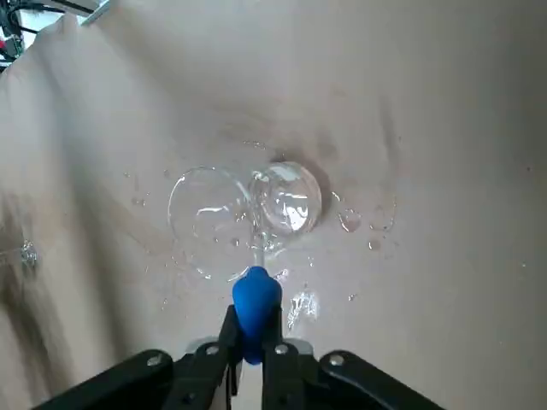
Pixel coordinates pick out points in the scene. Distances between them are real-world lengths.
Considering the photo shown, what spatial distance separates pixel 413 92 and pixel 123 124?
1.271 feet

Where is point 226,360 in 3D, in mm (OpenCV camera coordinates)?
(-16, 50, 107)

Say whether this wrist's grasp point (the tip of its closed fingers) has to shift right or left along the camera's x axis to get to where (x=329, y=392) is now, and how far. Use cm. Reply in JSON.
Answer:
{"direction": "right", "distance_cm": 2.5}

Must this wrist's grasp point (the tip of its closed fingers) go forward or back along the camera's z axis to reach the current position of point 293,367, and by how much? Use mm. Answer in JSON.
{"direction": "back", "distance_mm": 58}

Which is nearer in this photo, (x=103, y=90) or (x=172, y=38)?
(x=172, y=38)

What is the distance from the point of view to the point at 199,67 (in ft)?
1.261

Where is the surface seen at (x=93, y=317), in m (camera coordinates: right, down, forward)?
(-0.334, 0.205, 0.607)

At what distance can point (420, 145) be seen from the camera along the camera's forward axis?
0.277 meters

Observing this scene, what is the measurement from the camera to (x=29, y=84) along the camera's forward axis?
59.2cm

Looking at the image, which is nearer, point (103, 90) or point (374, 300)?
point (374, 300)

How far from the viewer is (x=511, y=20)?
234mm

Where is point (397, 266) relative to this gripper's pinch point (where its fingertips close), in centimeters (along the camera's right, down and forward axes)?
(12.2, 0.1, 14.8)

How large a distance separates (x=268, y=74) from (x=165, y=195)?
21.7 cm

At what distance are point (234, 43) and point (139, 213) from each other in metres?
0.277

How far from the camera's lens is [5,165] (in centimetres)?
69.4

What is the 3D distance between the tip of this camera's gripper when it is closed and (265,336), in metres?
0.035

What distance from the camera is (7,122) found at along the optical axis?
0.659 metres

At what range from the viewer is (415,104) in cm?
27.4

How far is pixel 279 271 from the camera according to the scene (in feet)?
1.225

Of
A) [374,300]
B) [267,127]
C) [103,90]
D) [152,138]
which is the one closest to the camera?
[374,300]

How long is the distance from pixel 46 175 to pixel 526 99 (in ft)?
2.345

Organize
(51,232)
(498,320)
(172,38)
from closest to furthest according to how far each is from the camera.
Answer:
(498,320) → (172,38) → (51,232)

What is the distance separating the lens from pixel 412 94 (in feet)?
0.899

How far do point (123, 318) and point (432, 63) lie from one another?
0.570m

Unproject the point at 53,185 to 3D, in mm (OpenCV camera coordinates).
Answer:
(-407, -38, 604)

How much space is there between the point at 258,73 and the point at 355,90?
0.107 meters

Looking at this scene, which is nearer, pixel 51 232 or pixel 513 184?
pixel 513 184
